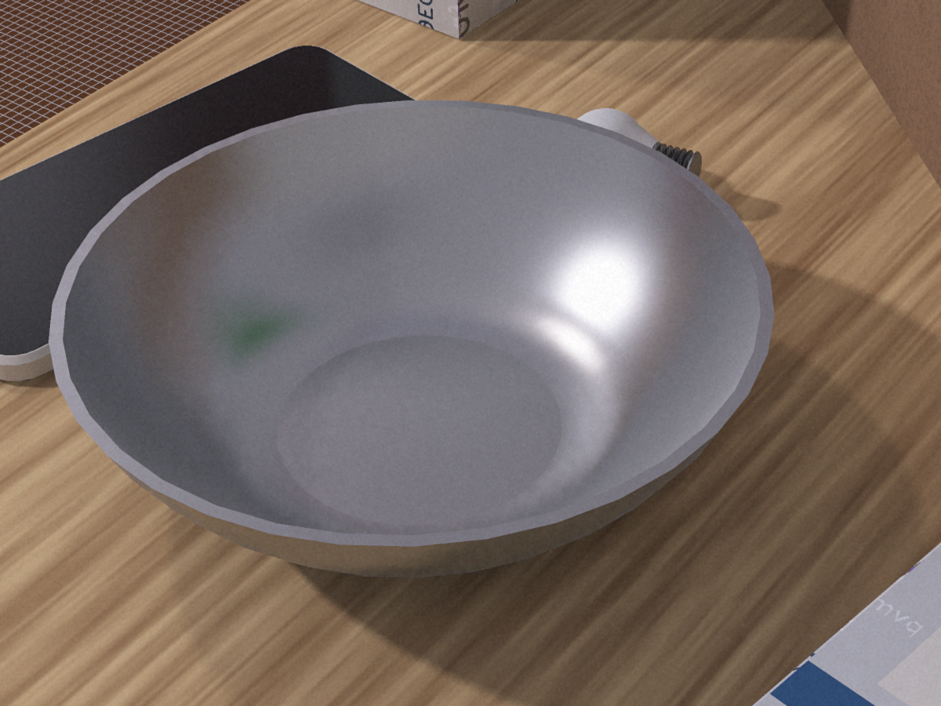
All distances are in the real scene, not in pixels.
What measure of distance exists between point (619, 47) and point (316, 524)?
0.229 meters

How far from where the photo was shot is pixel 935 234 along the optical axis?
49.1 centimetres

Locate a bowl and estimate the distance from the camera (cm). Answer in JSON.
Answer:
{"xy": [412, 333], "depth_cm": 45.7}

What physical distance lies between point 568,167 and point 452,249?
0.120 ft

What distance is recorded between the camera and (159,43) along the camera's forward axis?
203.6 centimetres

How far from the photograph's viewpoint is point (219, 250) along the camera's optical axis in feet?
1.482

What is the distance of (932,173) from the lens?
1.681 feet

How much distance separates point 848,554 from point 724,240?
0.078 m

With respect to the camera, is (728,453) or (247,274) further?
(247,274)

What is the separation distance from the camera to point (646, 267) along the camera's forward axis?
444 mm

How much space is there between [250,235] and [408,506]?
89 mm

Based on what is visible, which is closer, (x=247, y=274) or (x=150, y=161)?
(x=247, y=274)

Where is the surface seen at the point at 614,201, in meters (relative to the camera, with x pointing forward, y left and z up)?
(0.452, -0.036, 0.037)

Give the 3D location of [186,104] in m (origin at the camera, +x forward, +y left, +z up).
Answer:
(0.537, 0.084, 0.073)

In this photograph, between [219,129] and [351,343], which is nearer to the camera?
[351,343]

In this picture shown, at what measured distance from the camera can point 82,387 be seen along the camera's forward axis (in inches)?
15.34

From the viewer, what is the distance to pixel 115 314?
422 mm

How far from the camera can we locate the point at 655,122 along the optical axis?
0.538m
